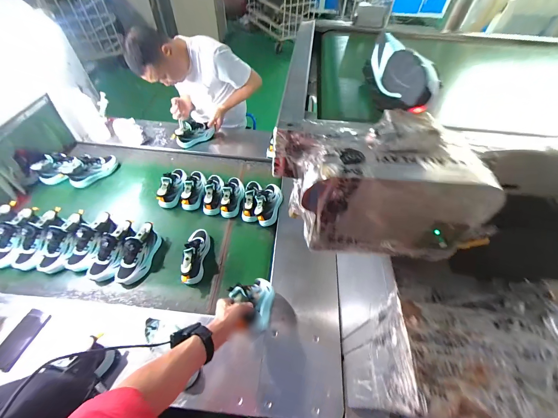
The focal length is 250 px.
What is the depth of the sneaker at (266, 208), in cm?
106.0
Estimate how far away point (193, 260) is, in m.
0.862
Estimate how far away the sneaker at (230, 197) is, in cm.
108.1
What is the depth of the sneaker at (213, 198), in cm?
107.7
